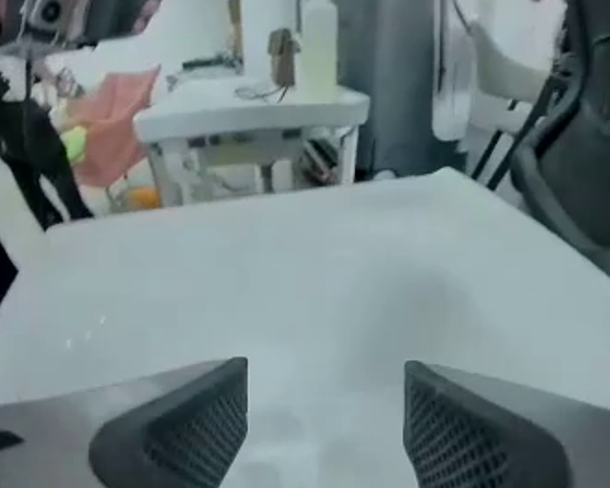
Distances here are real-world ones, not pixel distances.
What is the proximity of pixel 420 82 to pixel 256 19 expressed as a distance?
2.709 feet

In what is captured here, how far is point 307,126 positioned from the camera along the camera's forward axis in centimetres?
54.2

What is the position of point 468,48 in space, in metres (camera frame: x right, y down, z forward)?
(0.655, -0.793, 0.870)

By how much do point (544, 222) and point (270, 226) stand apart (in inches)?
11.71

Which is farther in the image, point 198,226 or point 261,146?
point 261,146

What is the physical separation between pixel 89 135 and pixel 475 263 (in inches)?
72.65

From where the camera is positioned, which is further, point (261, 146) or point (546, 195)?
point (261, 146)

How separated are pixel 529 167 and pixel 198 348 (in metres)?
0.466

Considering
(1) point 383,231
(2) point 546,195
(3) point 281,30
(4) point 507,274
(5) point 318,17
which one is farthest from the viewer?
(3) point 281,30

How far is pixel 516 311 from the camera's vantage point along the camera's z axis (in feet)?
0.443

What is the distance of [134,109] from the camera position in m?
1.421

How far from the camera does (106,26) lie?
160 mm

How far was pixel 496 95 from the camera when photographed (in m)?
0.745

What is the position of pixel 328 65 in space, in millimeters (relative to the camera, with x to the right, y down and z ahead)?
(47, -395, 548)

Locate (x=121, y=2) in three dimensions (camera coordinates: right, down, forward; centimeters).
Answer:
(-14.6, -18.2, 15.1)

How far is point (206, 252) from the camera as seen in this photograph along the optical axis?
18.9 centimetres

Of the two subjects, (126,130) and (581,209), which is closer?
(581,209)

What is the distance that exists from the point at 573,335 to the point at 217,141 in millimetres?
588

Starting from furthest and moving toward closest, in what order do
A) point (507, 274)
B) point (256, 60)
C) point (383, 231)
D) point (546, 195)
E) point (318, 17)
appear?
point (256, 60) → point (318, 17) → point (546, 195) → point (383, 231) → point (507, 274)

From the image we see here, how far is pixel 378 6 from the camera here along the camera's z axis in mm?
739

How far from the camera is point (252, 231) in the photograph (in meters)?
0.204

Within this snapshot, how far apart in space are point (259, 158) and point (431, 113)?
78.7 centimetres

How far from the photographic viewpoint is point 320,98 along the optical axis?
554 mm
